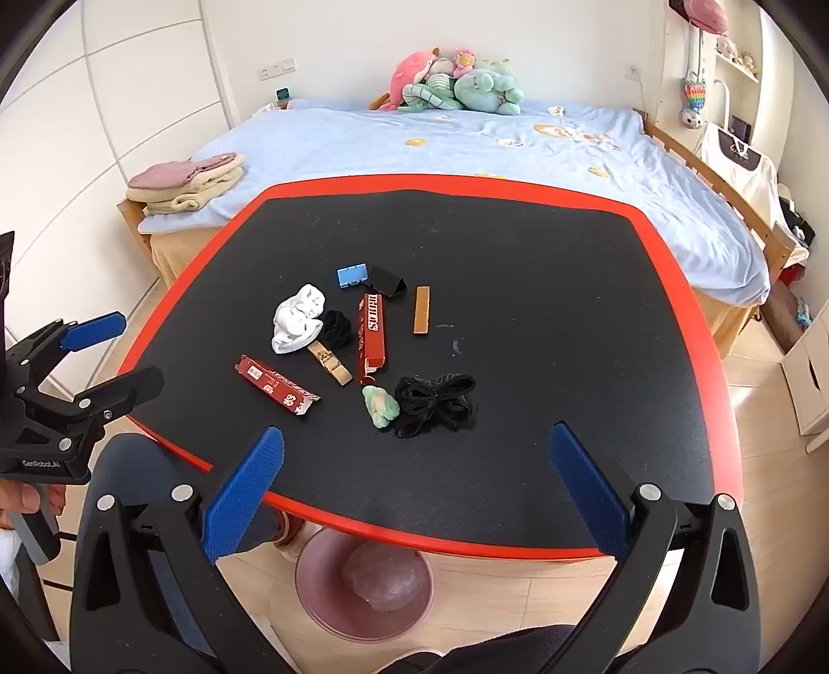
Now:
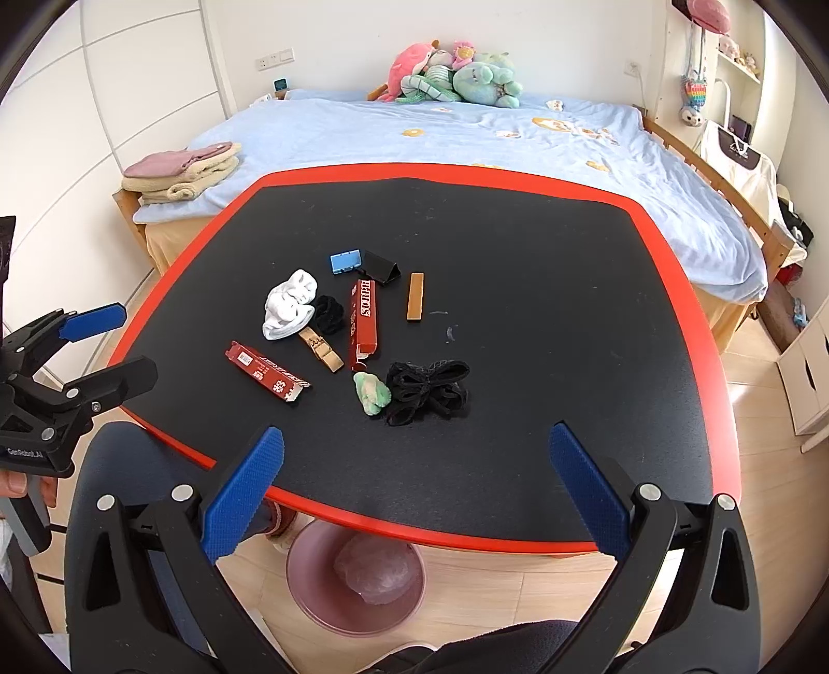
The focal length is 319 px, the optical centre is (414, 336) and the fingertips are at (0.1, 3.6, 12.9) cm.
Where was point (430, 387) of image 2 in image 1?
[438, 400]
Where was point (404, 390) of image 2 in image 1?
[412, 403]
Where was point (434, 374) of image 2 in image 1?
[441, 388]
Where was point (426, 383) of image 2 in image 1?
[434, 397]
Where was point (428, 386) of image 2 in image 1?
[435, 400]
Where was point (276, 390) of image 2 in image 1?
[286, 404]
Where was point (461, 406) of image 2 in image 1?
[468, 419]
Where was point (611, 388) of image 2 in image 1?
[613, 397]
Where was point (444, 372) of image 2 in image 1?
[451, 386]
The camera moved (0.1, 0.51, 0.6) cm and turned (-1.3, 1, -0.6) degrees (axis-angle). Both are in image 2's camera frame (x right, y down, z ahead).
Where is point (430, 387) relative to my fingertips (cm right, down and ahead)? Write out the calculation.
Match in image 1: (438, 400)
Lens distortion: small
Without the rotation = (438, 400) rotated by (1.3, -1, 0.6) degrees = (432, 393)
Disparity in y = 393 - 387 = 6 px, too small to triangulate
Estimated depth ≈ 20.7 cm
Right of the camera = (x - centre x) · depth / focal length = (430 - 414) · 20.7 / 319 = 1.0 cm
Down from the camera = (y - centre y) · depth / focal length = (387 - 336) · 20.7 / 319 = 3.3 cm
From the fingertips = (right, down, depth) - fingertips = (1.0, 3.3, 20.7) - (0.1, 3.6, 12.9) = (0.9, -0.3, 7.8) cm
Between the fingers? no
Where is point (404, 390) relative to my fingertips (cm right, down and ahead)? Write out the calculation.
Match in image 1: (412, 403)
Lens distortion: small
Without the rotation = (412, 403) rotated by (1.3, -1, 0.6) degrees = (406, 395)
Disparity in y = 395 - 390 = 5 px, too small to triangulate
Estimated depth ≈ 20.7 cm
Right of the camera = (x - centre x) · depth / focal length = (404 - 414) · 20.7 / 319 = -0.6 cm
Down from the camera = (y - centre y) · depth / focal length = (390 - 336) · 20.7 / 319 = 3.5 cm
From the fingertips = (right, down, depth) - fingertips = (-0.6, 3.5, 20.7) - (0.1, 3.6, 12.9) = (-0.7, -0.1, 7.8) cm
Between the fingers? no
